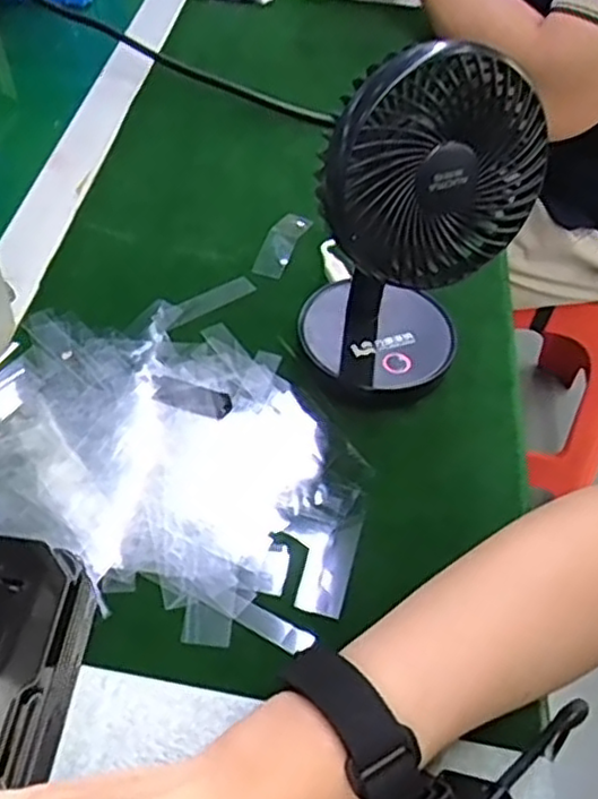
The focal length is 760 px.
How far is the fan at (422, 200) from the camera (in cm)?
37.8
